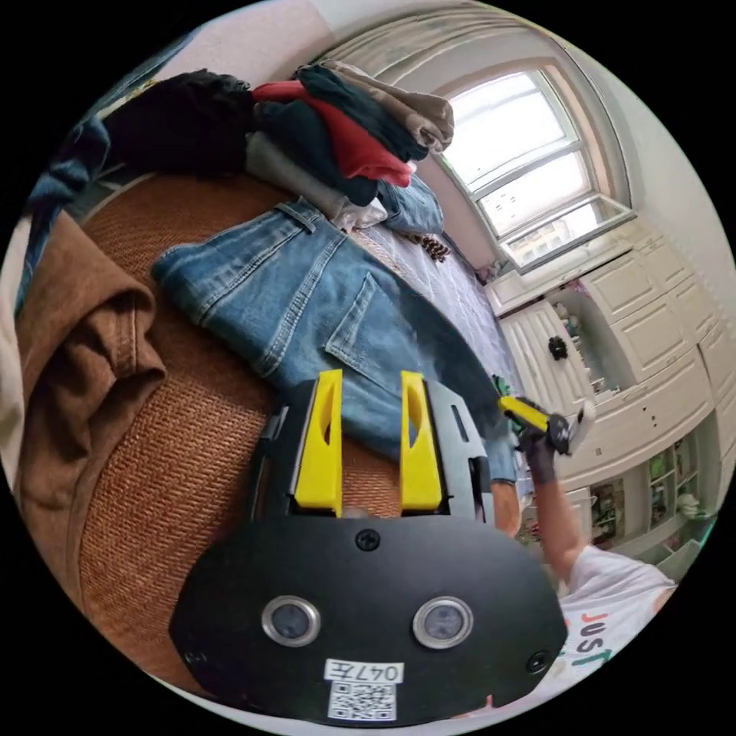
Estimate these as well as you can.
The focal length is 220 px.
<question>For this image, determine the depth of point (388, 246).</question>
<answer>about 587 millimeters</answer>
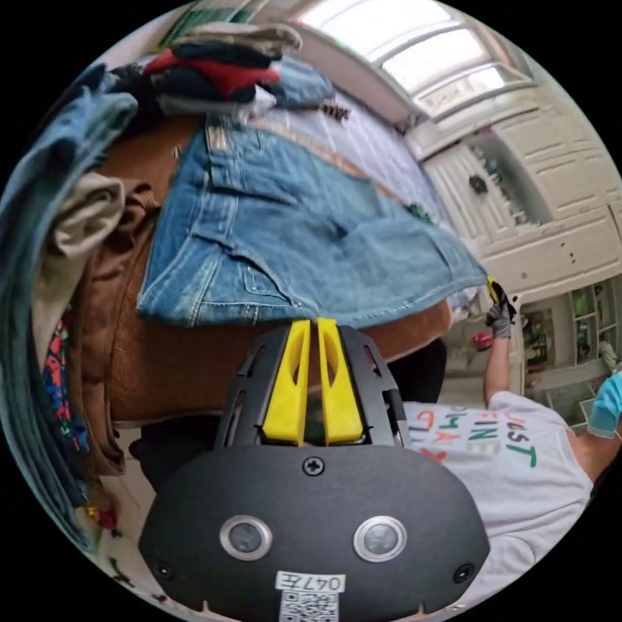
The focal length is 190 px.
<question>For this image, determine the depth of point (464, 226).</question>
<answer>about 1470 millimeters</answer>
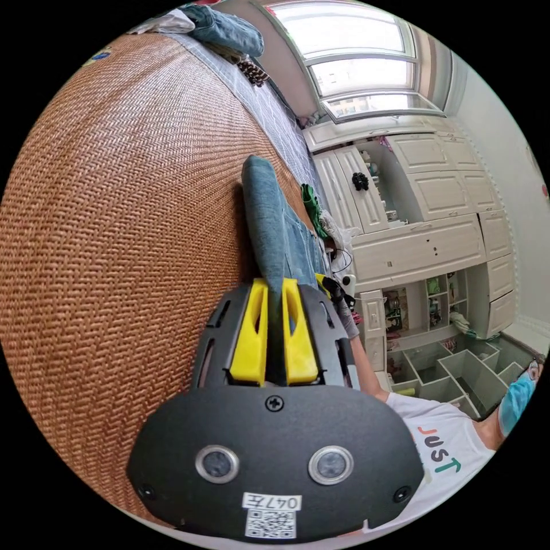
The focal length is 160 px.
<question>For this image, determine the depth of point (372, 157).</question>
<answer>about 1769 millimeters</answer>
